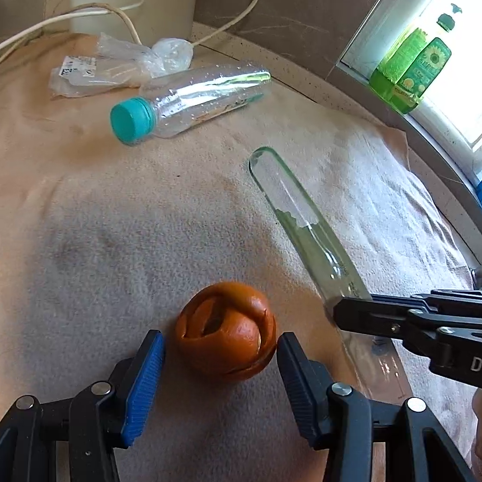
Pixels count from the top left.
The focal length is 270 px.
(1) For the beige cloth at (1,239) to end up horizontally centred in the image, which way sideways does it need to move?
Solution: right
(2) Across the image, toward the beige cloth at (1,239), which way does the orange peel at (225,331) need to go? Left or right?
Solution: left
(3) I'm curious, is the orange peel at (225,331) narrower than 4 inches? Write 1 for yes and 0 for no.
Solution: 1
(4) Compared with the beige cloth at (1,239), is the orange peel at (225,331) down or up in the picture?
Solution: down
